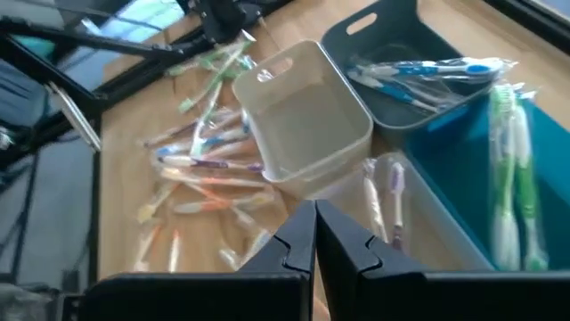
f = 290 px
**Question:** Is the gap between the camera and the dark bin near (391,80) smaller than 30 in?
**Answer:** yes

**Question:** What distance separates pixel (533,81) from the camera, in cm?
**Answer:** 35.5 cm

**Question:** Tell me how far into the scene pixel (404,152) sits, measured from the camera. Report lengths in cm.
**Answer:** 30.7 cm

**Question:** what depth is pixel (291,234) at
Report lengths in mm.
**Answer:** 75 mm

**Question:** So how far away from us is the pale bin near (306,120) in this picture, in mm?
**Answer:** 444 mm

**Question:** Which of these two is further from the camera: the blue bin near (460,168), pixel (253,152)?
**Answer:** pixel (253,152)

